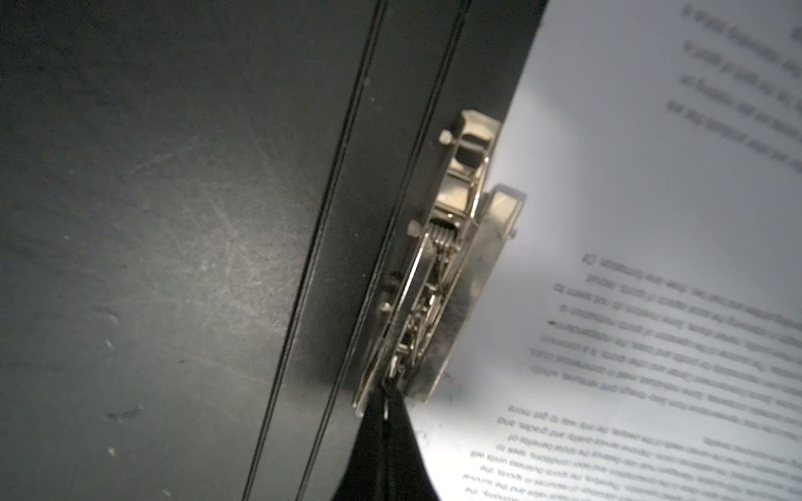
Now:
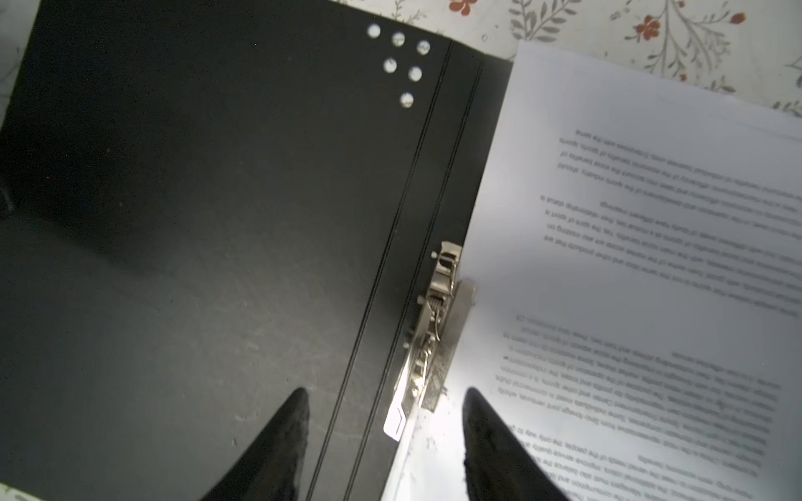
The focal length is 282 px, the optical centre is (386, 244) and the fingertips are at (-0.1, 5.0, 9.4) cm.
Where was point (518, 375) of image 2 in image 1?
[566, 348]
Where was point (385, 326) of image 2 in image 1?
[347, 274]
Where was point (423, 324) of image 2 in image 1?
[417, 272]
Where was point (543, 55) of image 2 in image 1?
out of view
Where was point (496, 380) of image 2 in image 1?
[530, 355]
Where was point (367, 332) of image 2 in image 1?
[313, 285]
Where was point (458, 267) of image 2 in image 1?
[490, 164]
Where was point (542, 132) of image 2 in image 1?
out of view
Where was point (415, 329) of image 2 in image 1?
[402, 280]
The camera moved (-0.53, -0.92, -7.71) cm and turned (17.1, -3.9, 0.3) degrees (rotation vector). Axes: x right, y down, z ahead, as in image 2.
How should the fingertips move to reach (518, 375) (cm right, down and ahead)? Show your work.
In image 1: (566, 348)
Lens distortion: small
With the camera's turn undone = (566, 348) rotated by (-17.1, 3.9, -0.3) degrees = (633, 468)
Disparity in x = 633 − 518 = 115 px
Pixels from centre = 633 − 386 = 247 px
Depth = (focal length × move right − pixels from centre × move ahead) ÷ disparity = (282 × (-0.53) − 247 × (-7.71)) ÷ 115 = (-149.46 − (-1904.37)) ÷ 115 = 1754.91 ÷ 115 = 15.3 cm
Right of the camera ≈ 7.1 cm
Down from the camera ≈ 6.7 cm
Offset = (right, down, depth) − fingertips = (7.1, 6.7, 15.3) − (-0.1, 5.0, 9.4) = (7.2, 1.7, 5.9) cm
Between the fingers? no
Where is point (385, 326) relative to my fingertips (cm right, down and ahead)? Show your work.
In image 1: (347, 274)
Lens distortion: small, but non-square pixels can throw off triangulation
Depth by eye ≈ 15.8 cm
Right of the camera ≈ -0.1 cm
Down from the camera ≈ 4.3 cm
Offset = (right, down, depth) − fingertips = (-0.1, 4.3, 15.8) − (-0.1, 5.0, 9.4) = (0.0, -0.7, 6.4) cm
Between the fingers? no
